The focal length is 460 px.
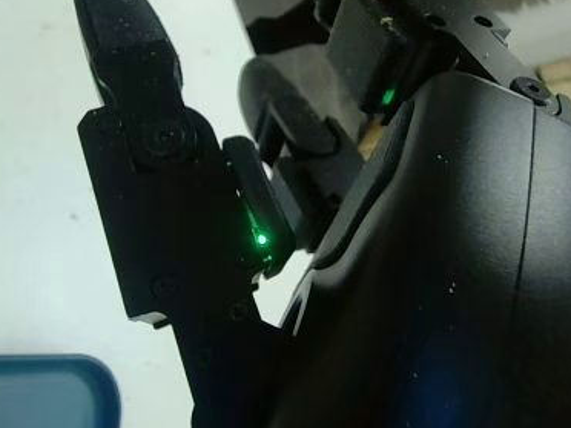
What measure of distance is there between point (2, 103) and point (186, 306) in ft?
0.754

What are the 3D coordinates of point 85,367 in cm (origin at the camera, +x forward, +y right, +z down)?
(25.8, -10.8, 8.3)

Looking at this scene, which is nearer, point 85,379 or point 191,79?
point 85,379

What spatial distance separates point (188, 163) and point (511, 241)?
0.171 ft

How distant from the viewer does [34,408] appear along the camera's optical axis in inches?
9.26

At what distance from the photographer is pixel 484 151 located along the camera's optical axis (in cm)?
6.7

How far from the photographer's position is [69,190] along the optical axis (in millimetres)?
271

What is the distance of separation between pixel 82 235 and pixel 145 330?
7.6cm

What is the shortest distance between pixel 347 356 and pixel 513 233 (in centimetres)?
2.8

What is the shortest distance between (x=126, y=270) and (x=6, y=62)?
0.234 metres

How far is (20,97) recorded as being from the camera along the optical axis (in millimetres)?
252

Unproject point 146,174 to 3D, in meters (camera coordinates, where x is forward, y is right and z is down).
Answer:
(0.078, -0.024, -0.007)

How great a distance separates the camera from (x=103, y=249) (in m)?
0.287

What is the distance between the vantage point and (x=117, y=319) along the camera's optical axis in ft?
0.944

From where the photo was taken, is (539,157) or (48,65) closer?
(539,157)

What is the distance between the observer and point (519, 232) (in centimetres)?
6.4

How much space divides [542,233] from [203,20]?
0.407 metres

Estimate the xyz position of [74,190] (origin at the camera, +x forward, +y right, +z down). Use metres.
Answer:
(0.275, -0.125, -0.014)

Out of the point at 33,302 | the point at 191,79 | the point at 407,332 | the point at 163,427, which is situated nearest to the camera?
the point at 407,332

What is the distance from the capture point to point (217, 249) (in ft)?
0.248

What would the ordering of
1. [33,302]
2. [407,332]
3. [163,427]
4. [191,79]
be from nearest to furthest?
[407,332]
[33,302]
[163,427]
[191,79]

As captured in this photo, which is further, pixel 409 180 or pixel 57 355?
pixel 57 355

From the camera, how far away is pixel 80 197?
27.8cm
